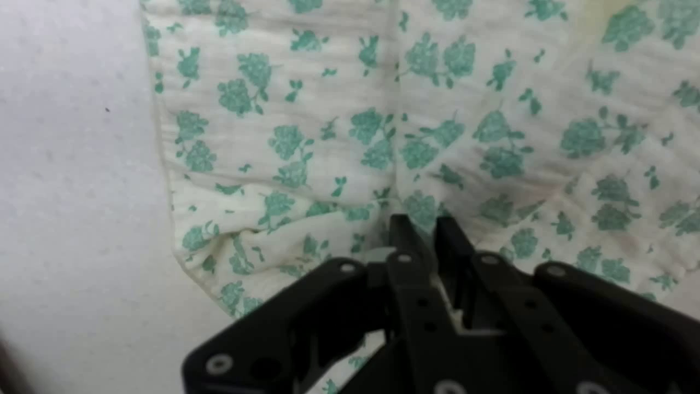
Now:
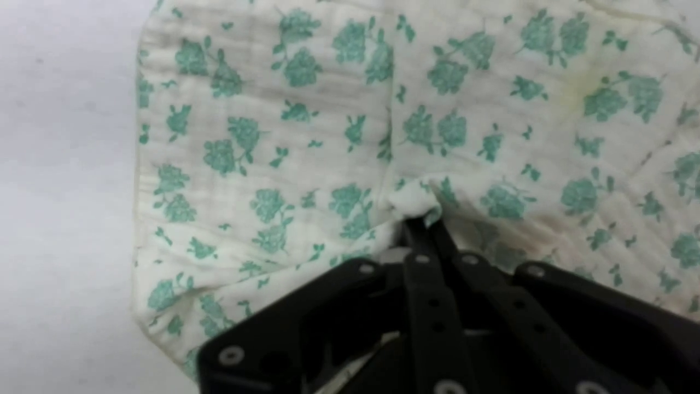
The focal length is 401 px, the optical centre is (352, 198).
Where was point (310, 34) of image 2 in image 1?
out of view
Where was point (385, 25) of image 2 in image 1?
out of view
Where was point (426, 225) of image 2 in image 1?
moved
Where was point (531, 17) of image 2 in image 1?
out of view
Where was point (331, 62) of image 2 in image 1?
out of view
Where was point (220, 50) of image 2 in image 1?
out of view
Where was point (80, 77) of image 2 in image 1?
out of view
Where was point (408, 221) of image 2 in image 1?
moved
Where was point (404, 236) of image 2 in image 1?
moved
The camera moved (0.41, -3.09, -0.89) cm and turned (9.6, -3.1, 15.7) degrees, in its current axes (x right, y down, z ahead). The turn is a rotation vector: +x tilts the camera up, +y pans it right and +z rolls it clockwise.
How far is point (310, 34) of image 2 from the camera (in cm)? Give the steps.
Match in image 1: out of view, so can't triangulate
Estimated depth: about 14.8 cm
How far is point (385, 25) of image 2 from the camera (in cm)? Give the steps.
Match in image 1: out of view, so can't triangulate
Estimated depth: about 14.8 cm
